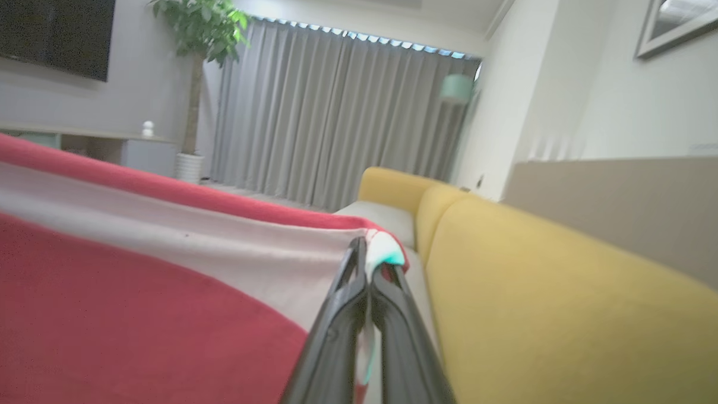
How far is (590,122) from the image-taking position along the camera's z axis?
53.74 inches

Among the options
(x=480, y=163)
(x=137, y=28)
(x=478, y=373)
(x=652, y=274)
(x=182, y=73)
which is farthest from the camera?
(x=182, y=73)

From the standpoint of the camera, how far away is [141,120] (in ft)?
9.008

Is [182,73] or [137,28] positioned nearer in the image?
[137,28]

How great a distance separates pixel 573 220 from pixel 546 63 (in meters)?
0.957

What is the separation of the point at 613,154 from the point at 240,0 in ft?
13.031

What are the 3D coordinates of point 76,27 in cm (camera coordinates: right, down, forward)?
(-190.4, -117.8, 198.3)

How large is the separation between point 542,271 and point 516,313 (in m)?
0.081

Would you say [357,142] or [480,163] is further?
[357,142]

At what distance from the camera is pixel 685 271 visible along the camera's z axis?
0.487 m

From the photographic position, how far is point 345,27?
11.110ft

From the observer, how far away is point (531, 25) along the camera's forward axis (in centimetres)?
177.5

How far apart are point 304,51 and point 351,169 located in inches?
57.60

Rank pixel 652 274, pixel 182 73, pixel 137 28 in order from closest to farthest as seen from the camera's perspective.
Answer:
pixel 652 274 < pixel 137 28 < pixel 182 73

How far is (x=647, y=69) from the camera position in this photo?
106.7 cm

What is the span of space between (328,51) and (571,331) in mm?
3744

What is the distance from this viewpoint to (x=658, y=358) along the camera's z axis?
28.9 centimetres

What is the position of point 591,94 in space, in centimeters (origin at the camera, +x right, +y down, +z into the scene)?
(114.6, -53.1, 142.2)

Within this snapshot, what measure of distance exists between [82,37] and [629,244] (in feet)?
10.308

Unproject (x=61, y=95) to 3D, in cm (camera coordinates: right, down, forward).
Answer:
(-210.6, -75.3, 207.5)

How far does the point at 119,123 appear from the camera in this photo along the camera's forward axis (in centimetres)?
254.7

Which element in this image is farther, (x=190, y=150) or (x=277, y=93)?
(x=277, y=93)

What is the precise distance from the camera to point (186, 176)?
298.6cm
